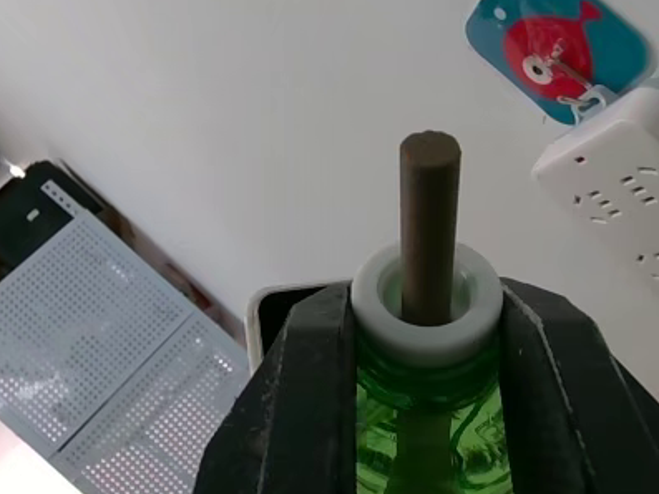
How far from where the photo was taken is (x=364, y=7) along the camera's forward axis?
0.350 m

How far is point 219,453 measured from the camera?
0.216ft

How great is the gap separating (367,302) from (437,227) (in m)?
0.014

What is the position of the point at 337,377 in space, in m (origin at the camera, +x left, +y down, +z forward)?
(-0.001, 0.014, 0.071)

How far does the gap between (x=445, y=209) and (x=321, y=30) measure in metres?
0.346

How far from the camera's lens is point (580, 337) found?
0.243 feet

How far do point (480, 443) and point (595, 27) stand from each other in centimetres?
21.1

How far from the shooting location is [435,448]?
0.094m

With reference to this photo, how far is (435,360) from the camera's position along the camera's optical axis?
0.275 ft

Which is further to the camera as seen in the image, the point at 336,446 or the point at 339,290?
the point at 339,290

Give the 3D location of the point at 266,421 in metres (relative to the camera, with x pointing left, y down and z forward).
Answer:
(0.006, 0.018, 0.068)

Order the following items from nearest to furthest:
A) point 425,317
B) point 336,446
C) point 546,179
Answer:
point 336,446
point 425,317
point 546,179

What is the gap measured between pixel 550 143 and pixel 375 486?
0.254m

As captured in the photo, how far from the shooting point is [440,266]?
84 millimetres

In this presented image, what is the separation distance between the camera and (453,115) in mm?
360

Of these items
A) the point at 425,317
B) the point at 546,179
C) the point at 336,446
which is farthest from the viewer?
the point at 546,179

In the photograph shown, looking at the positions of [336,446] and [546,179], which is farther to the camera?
[546,179]

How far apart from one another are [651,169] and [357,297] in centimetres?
20.6

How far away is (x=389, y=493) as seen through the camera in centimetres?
9.8

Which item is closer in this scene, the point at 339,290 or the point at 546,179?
the point at 339,290

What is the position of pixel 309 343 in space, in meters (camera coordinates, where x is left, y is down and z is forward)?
(0.002, 0.011, 0.076)

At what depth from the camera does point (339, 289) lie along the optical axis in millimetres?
92
